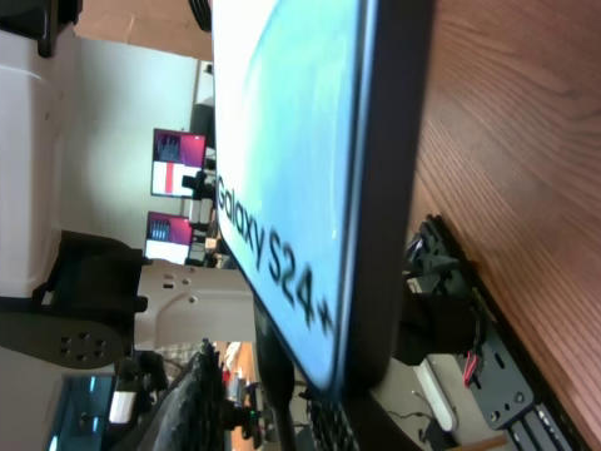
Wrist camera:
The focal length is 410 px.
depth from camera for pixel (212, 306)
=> It's about 33.3 centimeters away.
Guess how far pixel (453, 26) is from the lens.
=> I'd estimate 55.8 centimeters.
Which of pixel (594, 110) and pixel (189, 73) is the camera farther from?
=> Pixel (189, 73) sits farther back.
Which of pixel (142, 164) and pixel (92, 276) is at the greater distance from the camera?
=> Pixel (142, 164) is further.
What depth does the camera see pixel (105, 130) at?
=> Close to 349.5 centimeters.
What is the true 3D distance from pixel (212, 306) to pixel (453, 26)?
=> My estimate is 49.1 centimeters.
